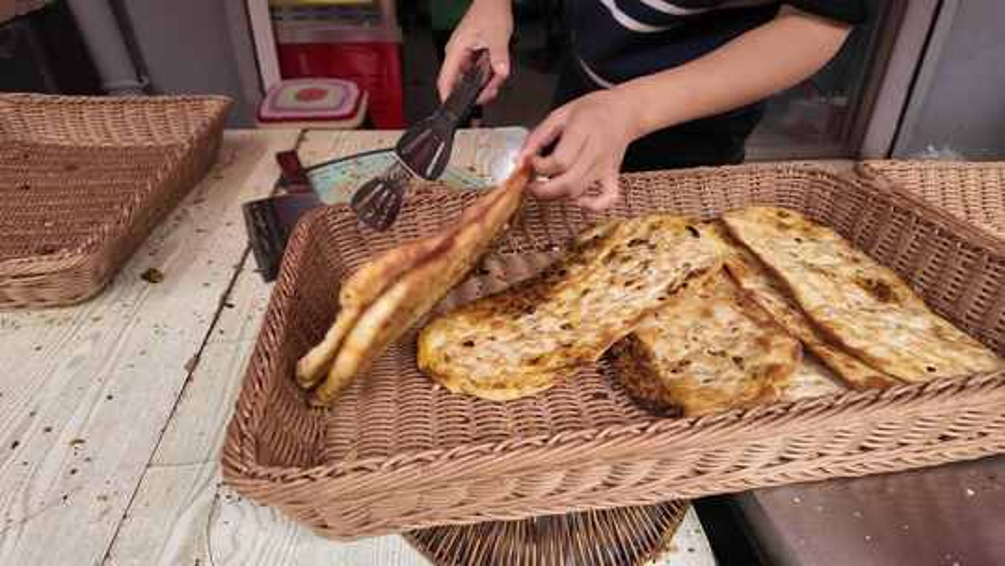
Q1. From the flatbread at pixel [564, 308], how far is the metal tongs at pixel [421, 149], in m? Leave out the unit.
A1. 0.181

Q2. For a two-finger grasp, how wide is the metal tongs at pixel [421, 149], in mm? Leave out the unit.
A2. 46

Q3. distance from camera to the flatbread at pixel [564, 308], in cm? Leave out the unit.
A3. 68.7

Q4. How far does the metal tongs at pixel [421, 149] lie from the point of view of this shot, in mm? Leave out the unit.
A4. 654

